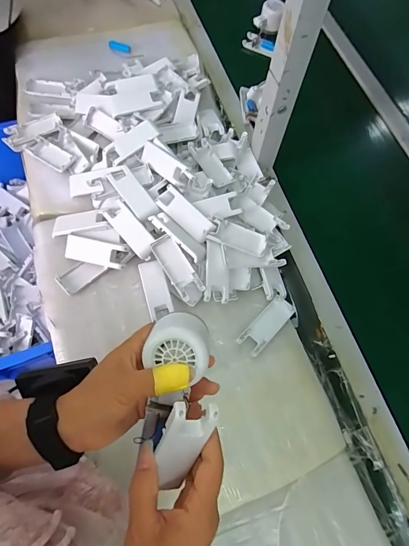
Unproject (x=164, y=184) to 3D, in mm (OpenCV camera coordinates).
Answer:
(-66, -147, 586)

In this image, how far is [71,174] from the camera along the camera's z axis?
2.029 feet

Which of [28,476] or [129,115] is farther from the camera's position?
[129,115]

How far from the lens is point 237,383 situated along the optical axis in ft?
1.684

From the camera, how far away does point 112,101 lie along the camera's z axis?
65.9cm

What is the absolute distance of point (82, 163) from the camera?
61.7 cm

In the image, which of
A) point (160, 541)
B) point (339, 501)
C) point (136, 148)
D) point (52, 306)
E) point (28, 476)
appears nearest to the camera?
point (160, 541)

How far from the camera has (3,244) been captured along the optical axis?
76.6 cm

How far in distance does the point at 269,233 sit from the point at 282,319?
0.143m

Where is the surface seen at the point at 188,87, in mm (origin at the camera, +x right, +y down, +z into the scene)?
(-32, -369, 700)

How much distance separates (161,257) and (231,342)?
17.0 cm

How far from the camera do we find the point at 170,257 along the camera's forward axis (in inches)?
21.44

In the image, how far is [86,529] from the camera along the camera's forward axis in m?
0.328

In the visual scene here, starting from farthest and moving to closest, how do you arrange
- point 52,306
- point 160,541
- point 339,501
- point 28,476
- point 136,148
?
point 136,148 → point 52,306 → point 339,501 → point 28,476 → point 160,541

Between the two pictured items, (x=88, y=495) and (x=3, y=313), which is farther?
(x=3, y=313)

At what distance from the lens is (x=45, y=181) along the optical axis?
63.0cm

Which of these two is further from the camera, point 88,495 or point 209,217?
point 209,217

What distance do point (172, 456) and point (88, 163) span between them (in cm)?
50.8

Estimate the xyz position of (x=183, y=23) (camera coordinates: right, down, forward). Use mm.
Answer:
(-51, -605, 855)

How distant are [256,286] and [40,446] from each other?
0.378 metres

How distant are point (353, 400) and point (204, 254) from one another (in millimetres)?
316

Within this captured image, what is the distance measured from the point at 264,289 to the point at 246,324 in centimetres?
6.6

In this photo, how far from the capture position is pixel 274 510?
1.508ft
